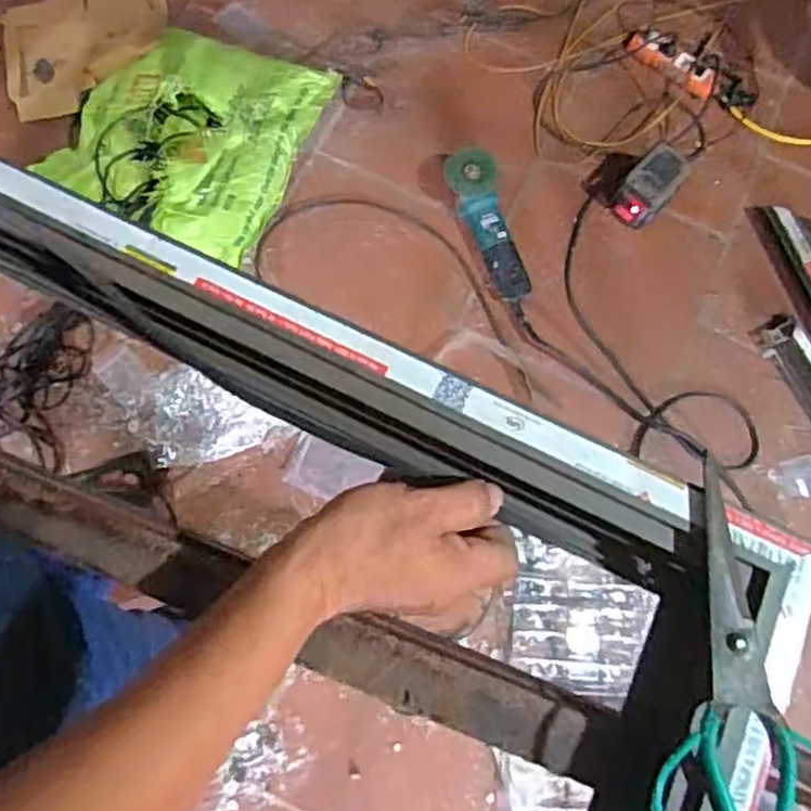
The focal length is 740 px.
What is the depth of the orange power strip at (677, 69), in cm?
153.2
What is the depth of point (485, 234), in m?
1.337
